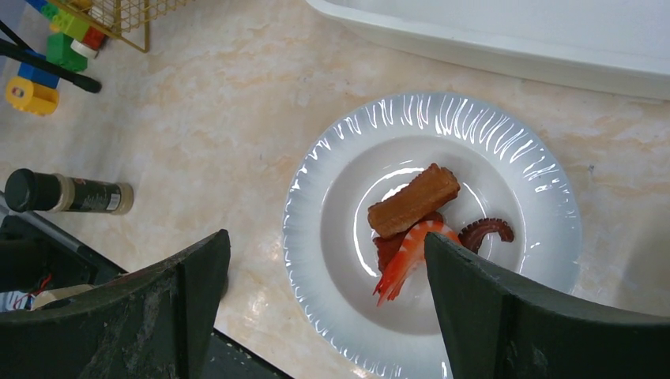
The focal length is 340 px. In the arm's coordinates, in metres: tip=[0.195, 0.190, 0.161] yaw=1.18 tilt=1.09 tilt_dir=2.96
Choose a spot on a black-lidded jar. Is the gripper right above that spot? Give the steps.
Black-lidded jar: at (52, 193)
Where the gripper would land: (387, 246)
Offset right in the picture ≈ -0.310 m
Offset up in the picture ≈ 0.049 m
Picture right, in the arm's axes = (cos(yaw), sin(yaw)) = (cos(1.18), sin(1.18)) = (0.381, 0.925)
Picture up, in the arm's axes = (-sin(yaw), cos(yaw)) = (-0.925, 0.381)
Move = offset right · picture right + offset up · picture up = -0.310 · (0.381, 0.925) + 0.049 · (-0.925, 0.381) = (-0.163, -0.268) m
Goal = tip + move = (0.195, 0.190) + (-0.163, -0.268) = (0.032, -0.078) m
Distance to move = √((-0.163)² + (-0.268)²) = 0.314 m
Lined up (within 0.02 m)? 0.314 ≥ 0.02, so no
